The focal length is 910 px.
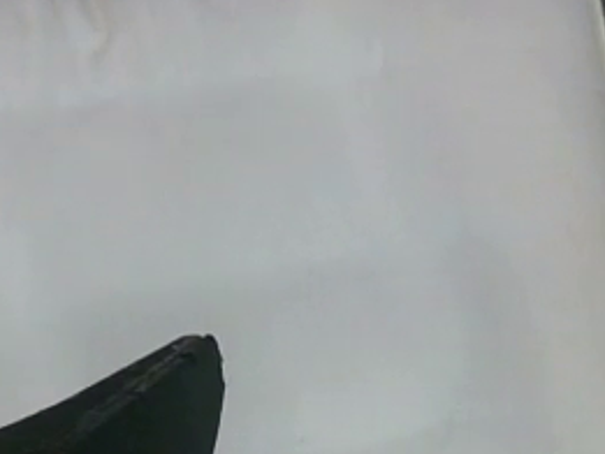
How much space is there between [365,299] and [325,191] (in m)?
0.041

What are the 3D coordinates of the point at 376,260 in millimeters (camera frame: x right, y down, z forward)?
(27, 12, 321)

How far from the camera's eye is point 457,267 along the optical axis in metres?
0.321

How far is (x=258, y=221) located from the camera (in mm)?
322

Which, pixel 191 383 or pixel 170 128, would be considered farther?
pixel 170 128

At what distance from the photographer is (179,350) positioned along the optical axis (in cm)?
14.2

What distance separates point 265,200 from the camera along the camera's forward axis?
0.323 metres

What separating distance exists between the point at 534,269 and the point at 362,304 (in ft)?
0.209

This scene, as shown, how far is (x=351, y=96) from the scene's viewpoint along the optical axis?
1.077 feet

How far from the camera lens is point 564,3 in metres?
0.338

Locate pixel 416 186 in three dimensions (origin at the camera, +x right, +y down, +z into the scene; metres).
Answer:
(0.041, -0.014, 0.324)

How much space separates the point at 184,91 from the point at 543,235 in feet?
0.451

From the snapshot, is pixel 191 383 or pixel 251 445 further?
pixel 251 445

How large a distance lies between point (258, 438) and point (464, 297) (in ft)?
0.282

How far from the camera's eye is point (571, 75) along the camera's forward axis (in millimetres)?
333

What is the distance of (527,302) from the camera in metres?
0.320

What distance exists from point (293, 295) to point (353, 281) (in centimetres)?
2.1

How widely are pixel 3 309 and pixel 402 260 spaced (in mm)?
133

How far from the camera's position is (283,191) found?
1.063ft

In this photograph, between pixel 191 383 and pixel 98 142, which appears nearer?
pixel 191 383

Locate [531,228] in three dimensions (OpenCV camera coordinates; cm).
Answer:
(8.4, 0.0, 32.4)
